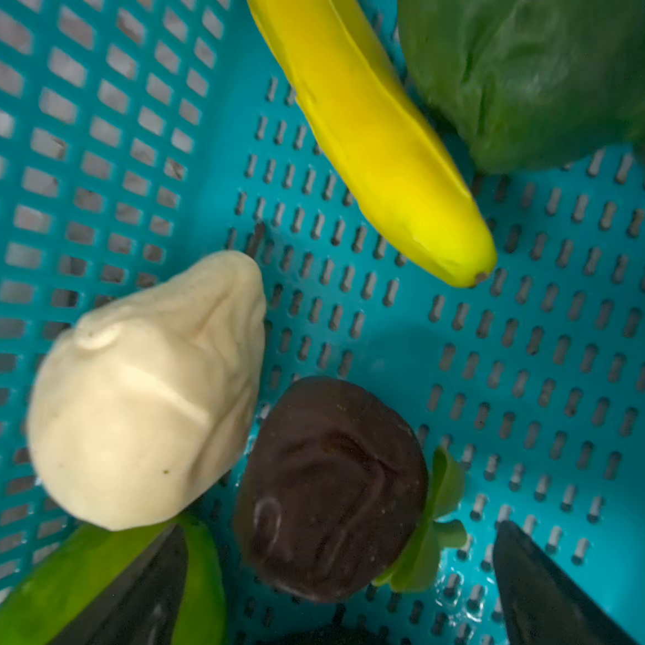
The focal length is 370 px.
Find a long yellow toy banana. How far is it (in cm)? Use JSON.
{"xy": [384, 148], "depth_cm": 11.3}
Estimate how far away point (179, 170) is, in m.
0.15
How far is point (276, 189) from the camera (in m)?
0.15
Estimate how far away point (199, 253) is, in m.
0.16
